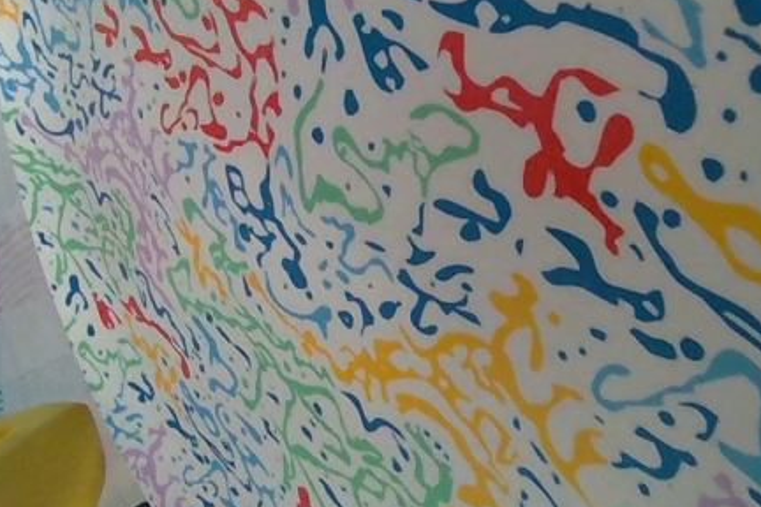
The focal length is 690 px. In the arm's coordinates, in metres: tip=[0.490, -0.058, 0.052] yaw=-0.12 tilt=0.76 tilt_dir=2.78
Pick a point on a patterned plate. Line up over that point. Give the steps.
Patterned plate: at (421, 155)
Spot straight below the gripper: (530, 374)
Gap right in the image ≈ -0.021 m
Gap up in the image ≈ 0.032 m
Image right, in the arm's axes = (cos(yaw), sin(yaw)) = (cos(-0.12), sin(-0.12)) = (0.993, -0.120)
Image up, in the arm's axes = (-sin(yaw), cos(yaw)) = (0.120, 0.993)
Move = gap right * image right + gap up * image up = -0.021 * (0.993, -0.120) + 0.032 * (0.120, 0.993) = (-0.017, 0.034) m
Goal = tip + move = (0.490, -0.058) + (-0.017, 0.034) = (0.473, -0.024) m
Distance to move = sqrt((-0.017)^2 + 0.034^2) = 0.038 m
Lined up before the move (within 0.02 m)? 0.038 >= 0.02, so no
